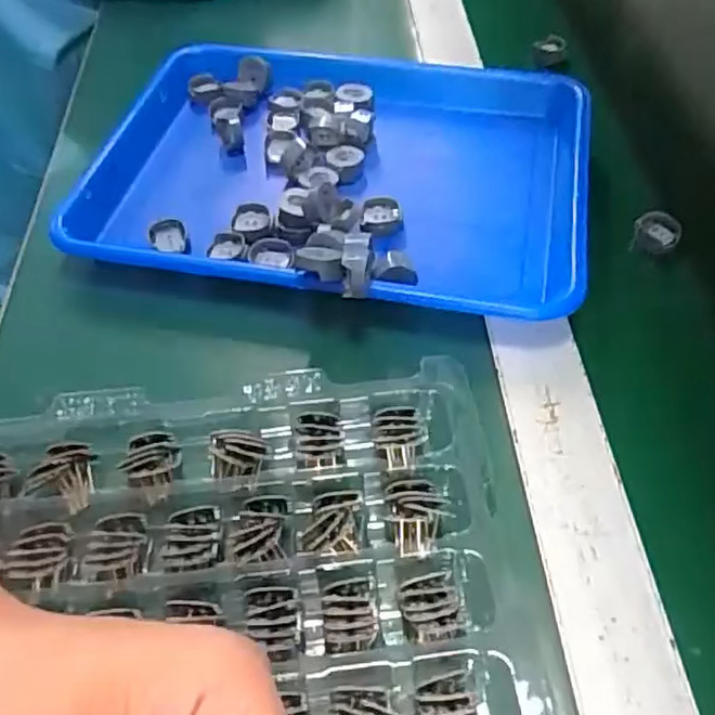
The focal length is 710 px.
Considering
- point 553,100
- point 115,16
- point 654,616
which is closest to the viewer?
point 654,616

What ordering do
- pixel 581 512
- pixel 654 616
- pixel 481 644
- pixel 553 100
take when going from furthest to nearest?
pixel 553 100
pixel 581 512
pixel 654 616
pixel 481 644

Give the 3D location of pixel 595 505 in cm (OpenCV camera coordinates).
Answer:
(11.8, 7.4, 35.4)

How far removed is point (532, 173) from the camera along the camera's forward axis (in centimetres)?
51.0

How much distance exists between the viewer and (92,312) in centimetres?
46.0

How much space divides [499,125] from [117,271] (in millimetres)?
309

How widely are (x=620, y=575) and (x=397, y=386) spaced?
0.454 feet

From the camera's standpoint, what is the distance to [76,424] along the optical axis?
1.188 ft

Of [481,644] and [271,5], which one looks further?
[271,5]

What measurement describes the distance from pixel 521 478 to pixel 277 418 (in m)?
0.129

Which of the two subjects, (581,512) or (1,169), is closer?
(581,512)

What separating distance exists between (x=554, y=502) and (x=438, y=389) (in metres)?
0.080

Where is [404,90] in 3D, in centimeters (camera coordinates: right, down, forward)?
(3.7, -21.2, 56.5)

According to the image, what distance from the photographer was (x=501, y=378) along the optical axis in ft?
1.322

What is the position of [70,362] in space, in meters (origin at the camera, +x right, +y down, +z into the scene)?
(-0.181, 0.003, 0.449)

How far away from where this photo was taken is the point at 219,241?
45.6 centimetres

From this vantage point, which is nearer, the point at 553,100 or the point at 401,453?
the point at 401,453

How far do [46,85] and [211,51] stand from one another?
1.061 ft

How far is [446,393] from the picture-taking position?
36.2 centimetres

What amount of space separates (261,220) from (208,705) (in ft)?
1.137

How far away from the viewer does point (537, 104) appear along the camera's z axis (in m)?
0.550

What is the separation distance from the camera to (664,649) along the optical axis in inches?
12.23

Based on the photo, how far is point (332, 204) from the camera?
17.77 inches
